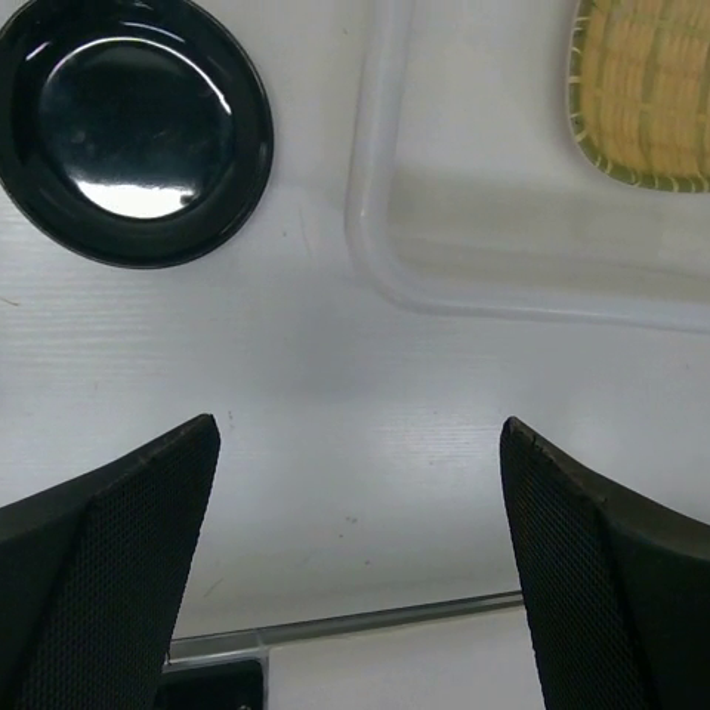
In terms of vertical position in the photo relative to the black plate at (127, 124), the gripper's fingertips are further down.
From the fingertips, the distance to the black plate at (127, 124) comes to 27.1cm.
